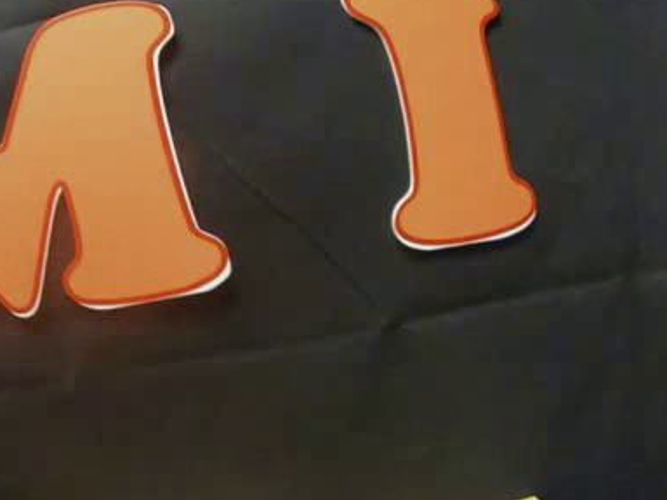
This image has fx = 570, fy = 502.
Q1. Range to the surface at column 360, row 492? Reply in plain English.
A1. About 22.5 inches from the camera.

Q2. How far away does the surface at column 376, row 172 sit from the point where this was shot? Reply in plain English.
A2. Somewhere near 21.1 inches.

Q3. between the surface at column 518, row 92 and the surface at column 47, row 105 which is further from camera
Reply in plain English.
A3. The more distant is the surface at column 518, row 92.

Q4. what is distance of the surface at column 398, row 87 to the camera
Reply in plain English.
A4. 21.0 inches, roughly.

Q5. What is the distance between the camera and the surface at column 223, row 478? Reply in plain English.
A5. About 21.0 inches from the camera.

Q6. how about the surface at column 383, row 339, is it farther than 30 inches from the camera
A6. No.

